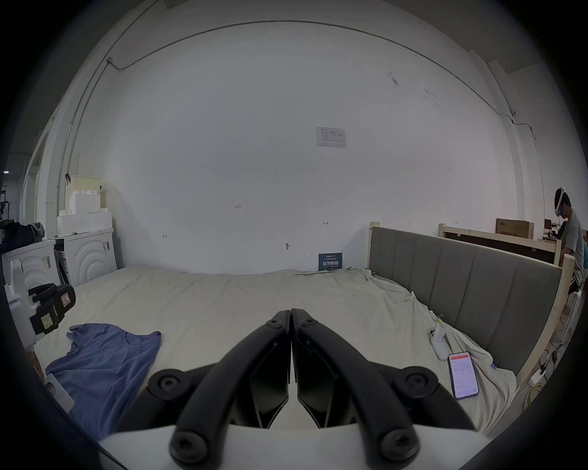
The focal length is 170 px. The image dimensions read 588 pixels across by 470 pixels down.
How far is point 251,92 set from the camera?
40.80 inches

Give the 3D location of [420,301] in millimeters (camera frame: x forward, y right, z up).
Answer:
(576, 534, -281)

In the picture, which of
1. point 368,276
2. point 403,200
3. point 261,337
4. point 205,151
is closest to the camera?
point 261,337

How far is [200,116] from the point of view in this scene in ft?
3.39

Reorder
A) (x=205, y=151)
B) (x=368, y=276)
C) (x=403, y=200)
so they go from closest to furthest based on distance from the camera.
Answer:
(x=368, y=276) < (x=205, y=151) < (x=403, y=200)

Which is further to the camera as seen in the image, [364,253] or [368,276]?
[364,253]

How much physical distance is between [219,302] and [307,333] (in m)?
0.76

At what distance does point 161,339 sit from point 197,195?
0.99 metres

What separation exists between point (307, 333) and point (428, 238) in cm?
74.9

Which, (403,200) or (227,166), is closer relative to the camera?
(227,166)

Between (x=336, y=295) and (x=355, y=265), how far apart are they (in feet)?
1.78

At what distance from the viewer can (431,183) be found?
3.977ft

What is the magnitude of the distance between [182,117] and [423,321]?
196.2 cm

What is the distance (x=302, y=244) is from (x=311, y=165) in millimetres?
556

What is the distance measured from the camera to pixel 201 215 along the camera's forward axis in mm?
1135

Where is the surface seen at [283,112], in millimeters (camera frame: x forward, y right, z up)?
(1077, -83, 909)

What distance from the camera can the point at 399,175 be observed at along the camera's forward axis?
1187 mm

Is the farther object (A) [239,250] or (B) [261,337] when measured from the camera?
(A) [239,250]

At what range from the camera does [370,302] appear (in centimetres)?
66.4

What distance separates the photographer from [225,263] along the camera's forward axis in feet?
3.88

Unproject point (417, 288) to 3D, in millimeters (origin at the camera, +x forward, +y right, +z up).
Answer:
(610, 533, -228)

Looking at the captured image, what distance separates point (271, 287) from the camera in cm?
89.6

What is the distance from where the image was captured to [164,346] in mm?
373
